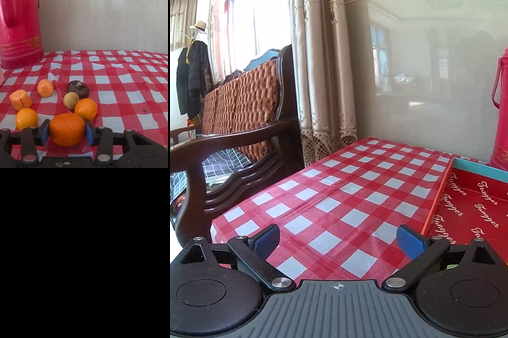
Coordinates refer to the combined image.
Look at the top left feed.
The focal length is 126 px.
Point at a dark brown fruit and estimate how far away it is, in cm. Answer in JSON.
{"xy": [78, 89], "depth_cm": 20.8}
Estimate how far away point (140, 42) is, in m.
0.42
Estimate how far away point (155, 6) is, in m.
0.33
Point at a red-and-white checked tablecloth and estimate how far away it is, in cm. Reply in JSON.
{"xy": [146, 87], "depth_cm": 22.7}
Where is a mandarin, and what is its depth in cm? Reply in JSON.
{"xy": [67, 129], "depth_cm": 11.3}
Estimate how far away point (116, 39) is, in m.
0.43
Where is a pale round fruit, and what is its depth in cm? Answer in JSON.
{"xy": [71, 100], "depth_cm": 18.6}
